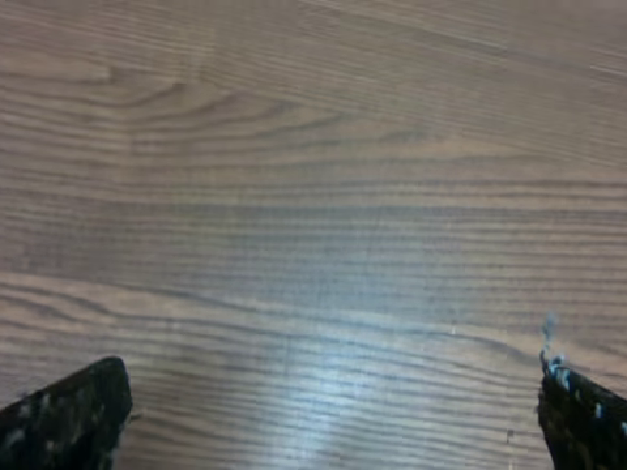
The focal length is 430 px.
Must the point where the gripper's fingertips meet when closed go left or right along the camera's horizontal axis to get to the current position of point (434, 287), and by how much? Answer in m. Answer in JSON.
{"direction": "right", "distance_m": 0.058}

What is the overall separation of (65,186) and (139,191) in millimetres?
33

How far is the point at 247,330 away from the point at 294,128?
11.8 centimetres

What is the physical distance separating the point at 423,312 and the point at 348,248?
5.0cm

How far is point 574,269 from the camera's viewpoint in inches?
9.22

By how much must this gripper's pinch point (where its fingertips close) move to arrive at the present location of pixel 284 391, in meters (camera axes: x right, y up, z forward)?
(-0.018, -0.034, 0.092)

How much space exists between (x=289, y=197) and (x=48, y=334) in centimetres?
12.4

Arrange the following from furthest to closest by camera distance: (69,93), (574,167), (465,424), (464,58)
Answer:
(464,58) → (574,167) → (69,93) → (465,424)

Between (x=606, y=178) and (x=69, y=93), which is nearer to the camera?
(x=69, y=93)

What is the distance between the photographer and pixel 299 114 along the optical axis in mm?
251

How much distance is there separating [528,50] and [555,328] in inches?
8.38

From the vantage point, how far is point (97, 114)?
23.1 cm

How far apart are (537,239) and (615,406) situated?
18.9 cm

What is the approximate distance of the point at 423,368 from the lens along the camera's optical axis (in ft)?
0.65

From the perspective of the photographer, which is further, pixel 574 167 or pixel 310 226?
pixel 574 167

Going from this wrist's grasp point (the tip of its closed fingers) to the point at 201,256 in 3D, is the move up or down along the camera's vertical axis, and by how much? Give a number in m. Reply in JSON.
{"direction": "up", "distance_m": 0.024}

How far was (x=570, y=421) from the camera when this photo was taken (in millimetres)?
81

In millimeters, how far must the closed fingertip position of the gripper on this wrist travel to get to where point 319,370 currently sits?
101

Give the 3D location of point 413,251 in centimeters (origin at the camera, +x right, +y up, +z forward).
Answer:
(5.4, -0.9, 22.4)

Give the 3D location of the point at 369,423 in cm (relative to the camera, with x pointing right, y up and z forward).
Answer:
(2.5, -8.4, 18.6)

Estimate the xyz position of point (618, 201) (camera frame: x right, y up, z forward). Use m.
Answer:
(0.197, 0.022, 0.260)

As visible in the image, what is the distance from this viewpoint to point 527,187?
25.4cm

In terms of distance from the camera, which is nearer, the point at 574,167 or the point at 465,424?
the point at 465,424

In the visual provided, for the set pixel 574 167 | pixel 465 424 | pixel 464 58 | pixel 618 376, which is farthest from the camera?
pixel 464 58

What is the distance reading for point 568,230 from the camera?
245 millimetres

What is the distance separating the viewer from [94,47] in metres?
0.25

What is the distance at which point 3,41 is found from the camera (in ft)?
0.79
